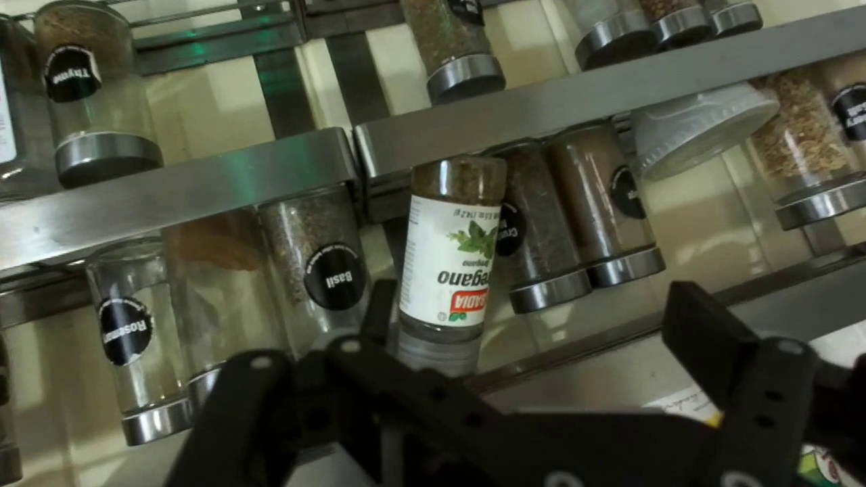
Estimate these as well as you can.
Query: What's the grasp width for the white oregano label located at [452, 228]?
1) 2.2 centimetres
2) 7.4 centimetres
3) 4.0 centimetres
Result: 3) 4.0 centimetres
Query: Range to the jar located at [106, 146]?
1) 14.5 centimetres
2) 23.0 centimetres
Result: 2) 23.0 centimetres
